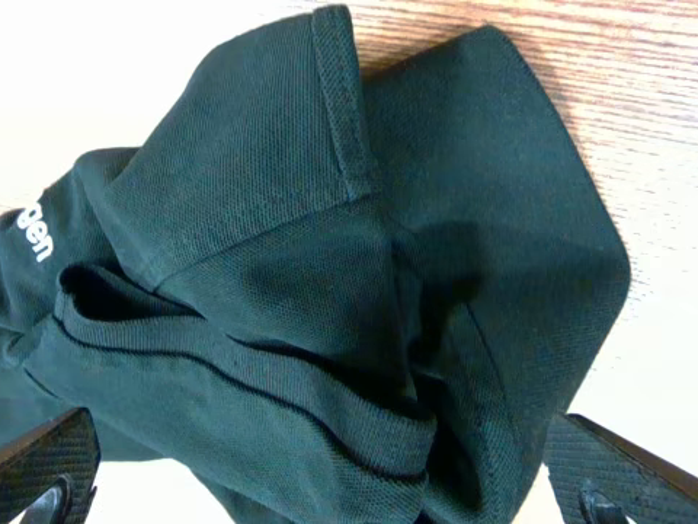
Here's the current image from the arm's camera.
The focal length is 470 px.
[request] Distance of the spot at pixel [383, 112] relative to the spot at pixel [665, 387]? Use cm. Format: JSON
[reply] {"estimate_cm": 14.1}
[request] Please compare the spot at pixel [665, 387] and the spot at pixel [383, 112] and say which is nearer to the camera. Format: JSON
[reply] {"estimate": "spot at pixel [383, 112]"}
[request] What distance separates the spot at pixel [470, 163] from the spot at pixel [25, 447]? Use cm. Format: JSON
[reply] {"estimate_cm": 13.5}
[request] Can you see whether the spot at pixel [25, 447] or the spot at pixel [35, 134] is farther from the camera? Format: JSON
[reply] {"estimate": "spot at pixel [35, 134]"}
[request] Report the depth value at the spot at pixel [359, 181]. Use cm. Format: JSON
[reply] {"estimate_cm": 12.5}
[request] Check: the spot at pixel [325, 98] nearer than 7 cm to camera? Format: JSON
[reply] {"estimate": false}
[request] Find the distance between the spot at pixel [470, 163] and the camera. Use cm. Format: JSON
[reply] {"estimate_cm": 15.2}
